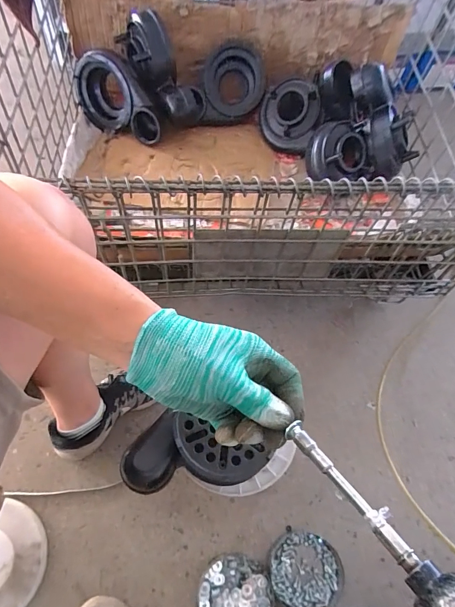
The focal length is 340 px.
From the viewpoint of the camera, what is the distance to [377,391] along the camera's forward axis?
76.6cm

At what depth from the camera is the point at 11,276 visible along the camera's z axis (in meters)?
0.253

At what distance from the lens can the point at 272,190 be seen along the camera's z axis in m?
0.492

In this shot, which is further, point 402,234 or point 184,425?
point 402,234

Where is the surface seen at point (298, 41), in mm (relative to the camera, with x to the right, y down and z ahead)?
(153, -567, 867)

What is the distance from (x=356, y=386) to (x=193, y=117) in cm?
71.4

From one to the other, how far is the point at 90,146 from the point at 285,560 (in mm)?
955

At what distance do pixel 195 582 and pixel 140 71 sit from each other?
1.021 metres

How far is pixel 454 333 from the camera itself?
2.780 feet

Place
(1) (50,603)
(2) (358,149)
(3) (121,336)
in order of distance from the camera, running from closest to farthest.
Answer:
(3) (121,336)
(1) (50,603)
(2) (358,149)

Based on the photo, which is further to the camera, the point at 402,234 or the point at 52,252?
the point at 402,234

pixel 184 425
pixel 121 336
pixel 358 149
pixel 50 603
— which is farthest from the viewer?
pixel 358 149

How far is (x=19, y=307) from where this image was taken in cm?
26.8

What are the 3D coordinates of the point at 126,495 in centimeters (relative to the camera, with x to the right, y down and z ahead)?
(-20.0, 38.1, 62.0)

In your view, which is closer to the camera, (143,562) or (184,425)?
(184,425)

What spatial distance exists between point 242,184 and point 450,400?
0.671 metres

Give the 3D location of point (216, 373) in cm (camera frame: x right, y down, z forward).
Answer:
(-0.9, 5.4, 24.7)

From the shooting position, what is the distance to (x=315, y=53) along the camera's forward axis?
89.3cm

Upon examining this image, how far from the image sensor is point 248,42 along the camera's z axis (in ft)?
2.861

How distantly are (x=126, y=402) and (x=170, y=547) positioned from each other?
0.942 ft

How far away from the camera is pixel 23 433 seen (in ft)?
2.171

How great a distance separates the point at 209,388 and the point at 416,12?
1.007 m

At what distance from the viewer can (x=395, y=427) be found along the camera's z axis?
0.730m
